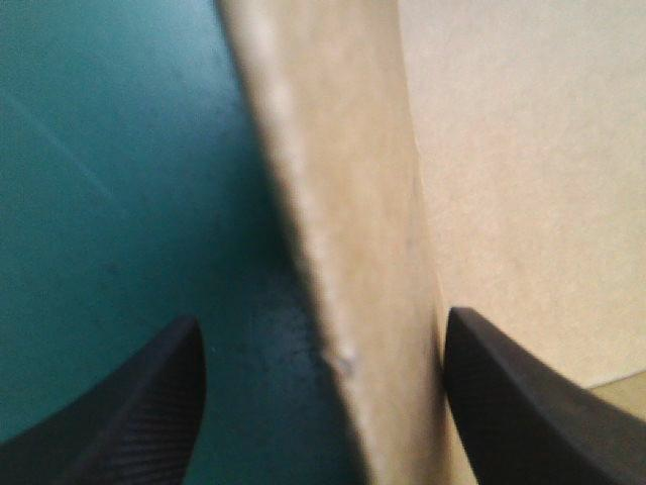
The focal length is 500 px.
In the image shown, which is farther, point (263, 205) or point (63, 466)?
point (263, 205)

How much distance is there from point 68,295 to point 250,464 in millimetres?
90

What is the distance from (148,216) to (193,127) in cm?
3.3

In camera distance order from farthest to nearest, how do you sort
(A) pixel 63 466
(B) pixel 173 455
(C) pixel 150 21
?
(C) pixel 150 21 > (B) pixel 173 455 > (A) pixel 63 466

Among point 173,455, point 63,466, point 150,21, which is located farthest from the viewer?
point 150,21

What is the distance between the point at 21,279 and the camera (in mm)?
163

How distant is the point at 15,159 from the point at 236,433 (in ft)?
0.391

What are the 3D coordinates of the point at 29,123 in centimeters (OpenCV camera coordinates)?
(-8.8, -2.9, 15.4)

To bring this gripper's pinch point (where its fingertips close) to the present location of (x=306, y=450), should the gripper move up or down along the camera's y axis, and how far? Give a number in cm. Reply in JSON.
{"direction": "down", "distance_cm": 5.5}

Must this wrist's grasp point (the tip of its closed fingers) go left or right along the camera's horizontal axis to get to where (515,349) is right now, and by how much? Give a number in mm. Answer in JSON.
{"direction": "right", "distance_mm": 36}

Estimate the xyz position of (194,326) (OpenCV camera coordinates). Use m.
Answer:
(-0.027, 0.024, 0.110)

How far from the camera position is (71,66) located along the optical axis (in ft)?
0.498

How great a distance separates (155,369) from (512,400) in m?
0.062

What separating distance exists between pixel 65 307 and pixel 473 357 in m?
0.133

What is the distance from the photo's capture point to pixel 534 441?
0.247ft

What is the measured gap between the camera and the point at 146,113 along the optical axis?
157 millimetres

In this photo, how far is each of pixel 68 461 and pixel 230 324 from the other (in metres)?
0.111

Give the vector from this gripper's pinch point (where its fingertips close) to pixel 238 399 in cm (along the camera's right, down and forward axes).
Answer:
(-3.0, 3.4, 6.0)

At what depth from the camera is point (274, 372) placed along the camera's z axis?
7.07 inches

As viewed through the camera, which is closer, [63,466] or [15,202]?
[63,466]

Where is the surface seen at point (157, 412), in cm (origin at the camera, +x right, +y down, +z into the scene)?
(-2.9, 3.5, 9.0)

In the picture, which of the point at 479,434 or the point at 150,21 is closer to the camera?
the point at 479,434

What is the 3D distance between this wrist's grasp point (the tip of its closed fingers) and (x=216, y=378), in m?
0.074

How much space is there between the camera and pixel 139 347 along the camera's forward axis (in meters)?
0.173

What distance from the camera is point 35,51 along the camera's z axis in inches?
5.88

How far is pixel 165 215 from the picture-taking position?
165mm

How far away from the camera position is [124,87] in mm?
155
